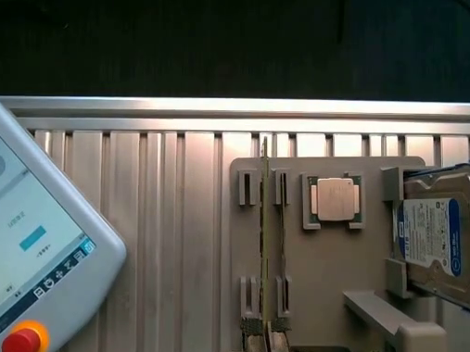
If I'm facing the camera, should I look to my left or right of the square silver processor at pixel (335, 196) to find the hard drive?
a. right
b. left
b

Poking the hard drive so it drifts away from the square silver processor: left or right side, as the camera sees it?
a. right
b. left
b

